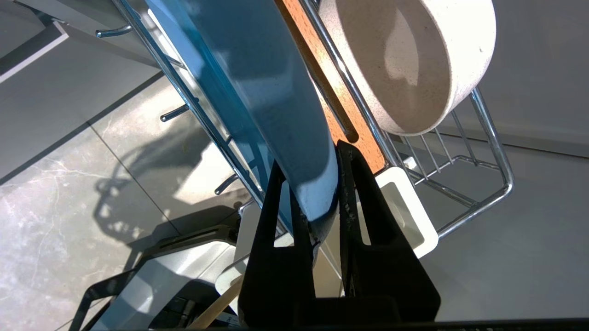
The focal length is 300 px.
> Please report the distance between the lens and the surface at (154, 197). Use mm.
around 794 mm
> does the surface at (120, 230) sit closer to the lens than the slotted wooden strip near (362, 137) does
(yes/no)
no
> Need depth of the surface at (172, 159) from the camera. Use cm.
around 78 cm
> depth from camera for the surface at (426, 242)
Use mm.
around 229 mm
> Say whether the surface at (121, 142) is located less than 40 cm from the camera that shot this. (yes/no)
no
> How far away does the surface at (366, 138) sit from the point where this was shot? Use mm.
around 209 mm
